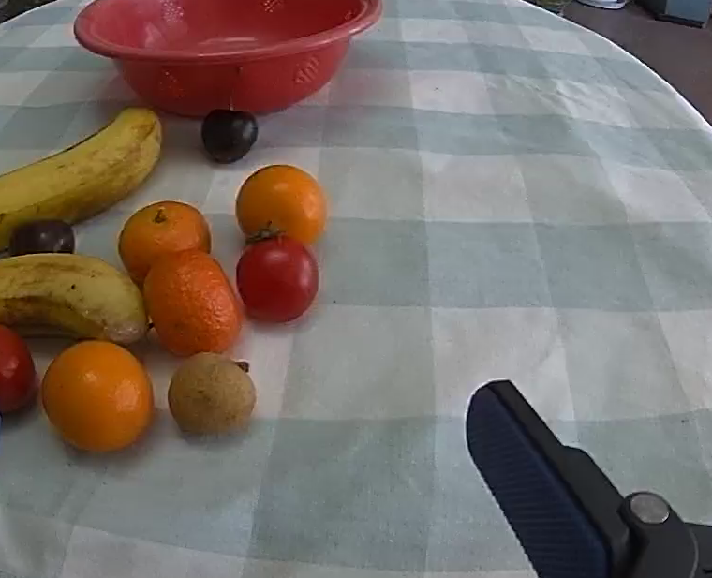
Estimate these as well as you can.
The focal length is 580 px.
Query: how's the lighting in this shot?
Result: fairly even, soft daylight look
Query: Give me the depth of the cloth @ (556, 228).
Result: 26.6 cm
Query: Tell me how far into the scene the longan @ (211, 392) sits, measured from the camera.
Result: 17.4 cm
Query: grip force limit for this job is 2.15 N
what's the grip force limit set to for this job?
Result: the grip force limit is 2.15 N.
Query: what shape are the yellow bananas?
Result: they're long and gently curved.
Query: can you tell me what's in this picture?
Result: a bunch of fruit and a red bowl sit on a checkered tablecloth, with part of a dark gripper showing at the lower right.
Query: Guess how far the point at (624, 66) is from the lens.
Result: 40.8 cm
